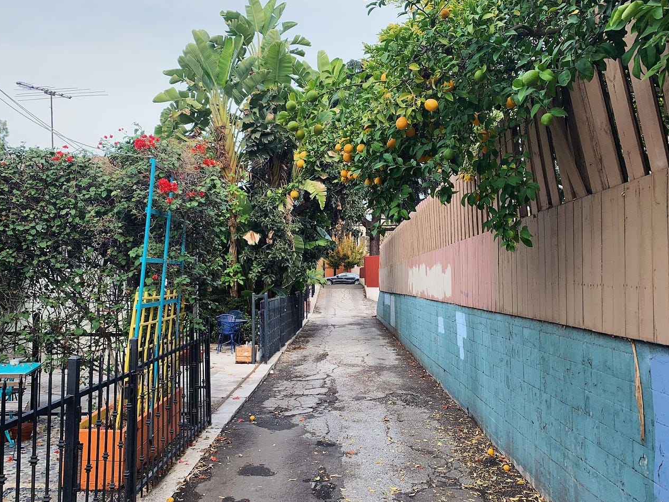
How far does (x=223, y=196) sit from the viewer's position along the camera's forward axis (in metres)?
7.37

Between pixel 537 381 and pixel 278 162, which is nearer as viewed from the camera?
pixel 537 381

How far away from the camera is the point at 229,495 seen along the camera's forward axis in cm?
508

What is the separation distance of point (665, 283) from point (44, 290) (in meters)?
6.90

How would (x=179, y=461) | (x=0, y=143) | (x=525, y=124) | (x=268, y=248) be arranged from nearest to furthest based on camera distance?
(x=525, y=124) → (x=179, y=461) → (x=0, y=143) → (x=268, y=248)

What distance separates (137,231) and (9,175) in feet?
5.54

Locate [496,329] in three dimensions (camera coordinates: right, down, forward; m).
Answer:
(1.87, 0.90, 6.40)

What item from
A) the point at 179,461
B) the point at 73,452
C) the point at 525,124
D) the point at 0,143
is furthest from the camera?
the point at 0,143

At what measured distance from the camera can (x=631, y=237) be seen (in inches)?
130

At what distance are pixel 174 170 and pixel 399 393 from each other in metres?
5.27

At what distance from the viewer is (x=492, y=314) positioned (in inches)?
260

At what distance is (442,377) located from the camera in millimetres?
9725

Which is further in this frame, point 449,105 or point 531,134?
point 531,134

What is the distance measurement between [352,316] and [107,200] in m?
22.3

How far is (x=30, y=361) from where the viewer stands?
723cm

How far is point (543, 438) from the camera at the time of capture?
4.83 m

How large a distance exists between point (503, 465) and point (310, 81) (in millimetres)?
4226

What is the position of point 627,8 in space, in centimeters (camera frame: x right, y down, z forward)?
(106, -88, 200)

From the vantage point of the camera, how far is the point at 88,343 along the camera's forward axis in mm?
7682

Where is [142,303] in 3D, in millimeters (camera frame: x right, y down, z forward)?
(-2022, 548, 5948)

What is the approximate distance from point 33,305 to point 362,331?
547 inches

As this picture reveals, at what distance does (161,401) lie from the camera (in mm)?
5695

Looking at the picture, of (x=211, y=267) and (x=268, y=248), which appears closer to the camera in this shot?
(x=211, y=267)
